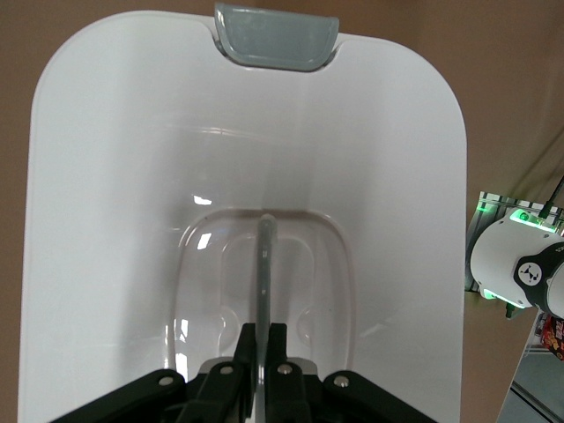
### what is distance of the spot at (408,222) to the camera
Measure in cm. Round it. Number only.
20

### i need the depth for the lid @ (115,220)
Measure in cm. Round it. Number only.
18

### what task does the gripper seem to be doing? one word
Grasping

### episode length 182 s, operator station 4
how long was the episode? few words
182 s

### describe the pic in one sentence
A black gripper is at a thin handle in a clear recess on a large white lid with a grey latch, with a white device with green lights off to the right on a brown surface.

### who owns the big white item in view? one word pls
Unknown

